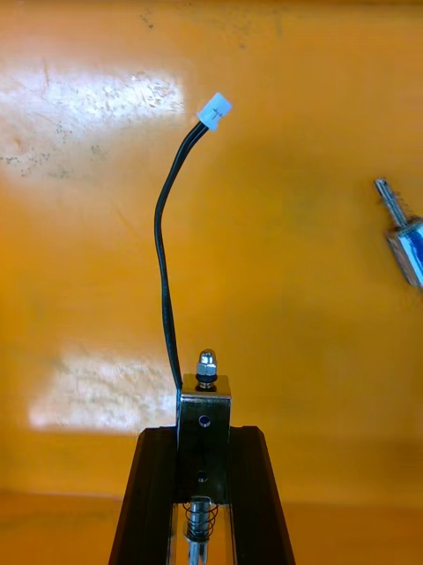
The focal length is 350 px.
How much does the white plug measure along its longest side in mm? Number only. 13
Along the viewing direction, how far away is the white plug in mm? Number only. 148
